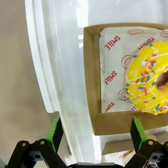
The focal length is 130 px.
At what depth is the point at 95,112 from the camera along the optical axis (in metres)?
0.161

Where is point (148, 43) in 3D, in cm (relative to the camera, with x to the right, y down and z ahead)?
(7.6, -4.9, 13.3)

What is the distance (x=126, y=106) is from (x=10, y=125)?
0.218 m

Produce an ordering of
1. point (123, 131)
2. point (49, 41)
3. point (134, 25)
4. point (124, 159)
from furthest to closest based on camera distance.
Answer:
1. point (124, 159)
2. point (123, 131)
3. point (49, 41)
4. point (134, 25)

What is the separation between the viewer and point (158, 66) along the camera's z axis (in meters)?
0.115

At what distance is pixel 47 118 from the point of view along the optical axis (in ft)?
0.652

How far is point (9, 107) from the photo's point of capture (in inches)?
7.77

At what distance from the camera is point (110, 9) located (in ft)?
0.404

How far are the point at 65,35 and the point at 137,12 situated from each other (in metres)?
0.089

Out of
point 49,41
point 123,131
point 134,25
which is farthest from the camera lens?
point 123,131

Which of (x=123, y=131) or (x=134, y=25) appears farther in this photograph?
(x=123, y=131)

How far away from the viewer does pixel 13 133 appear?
0.224 m

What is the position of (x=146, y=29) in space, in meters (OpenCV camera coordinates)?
(0.065, -0.058, 0.116)

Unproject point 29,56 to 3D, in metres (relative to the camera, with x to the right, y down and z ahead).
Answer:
(-0.075, -0.038, 0.160)

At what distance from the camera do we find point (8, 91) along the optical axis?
7.28 inches

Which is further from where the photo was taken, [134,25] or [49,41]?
[49,41]

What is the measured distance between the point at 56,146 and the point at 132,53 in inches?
5.28

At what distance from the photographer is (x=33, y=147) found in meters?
0.094

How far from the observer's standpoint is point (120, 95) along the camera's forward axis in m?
0.166

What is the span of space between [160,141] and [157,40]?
0.159 metres

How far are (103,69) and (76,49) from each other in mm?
40

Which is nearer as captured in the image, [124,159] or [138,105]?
[138,105]

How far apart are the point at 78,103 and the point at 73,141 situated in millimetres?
73
